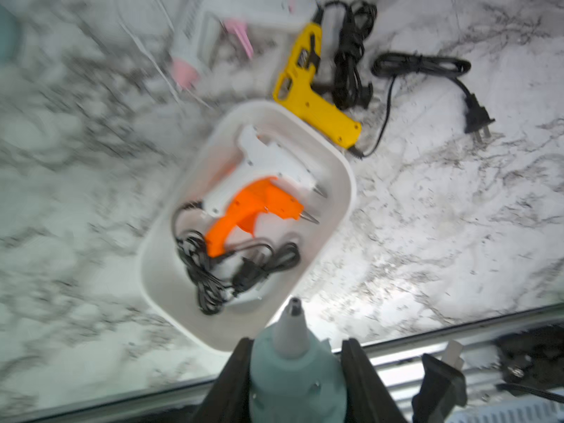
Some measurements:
From where this photo was taken, how far away is point (54, 136)?
320 mm.

Could you estimate how far point (210, 176) is from the camera?
286 mm.

Please give distance of point (394, 34) from point (229, 323).
396 mm.

Judge whether point (376, 120) lies more than 600 mm away from the camera. Yes or no?
No.

Is point (558, 39) more distant from the camera than 200 mm? Yes or no?
Yes.

With point (219, 201) as zero, what's the depth of point (229, 323)?
47 mm.

distance camera point (394, 34)
280 mm.

What distance separates point (558, 39) from point (219, 201)?
435 mm.

